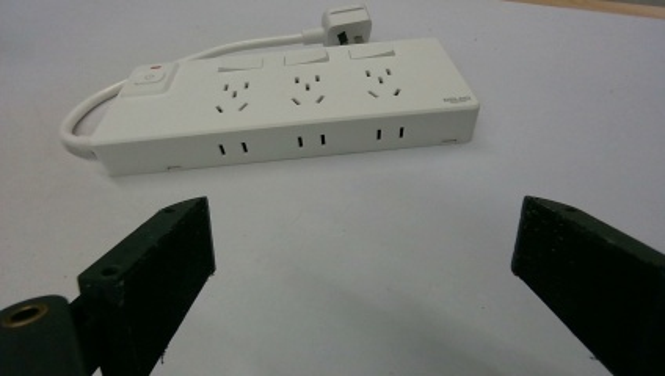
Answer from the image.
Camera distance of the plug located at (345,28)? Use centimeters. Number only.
25.4
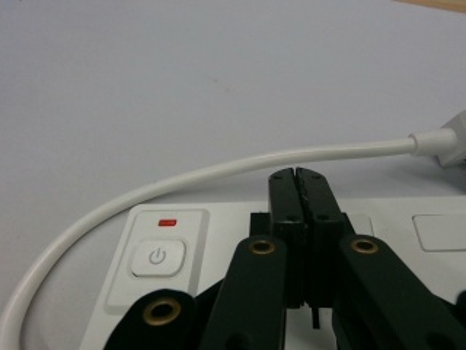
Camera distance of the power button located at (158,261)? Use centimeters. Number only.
10.6
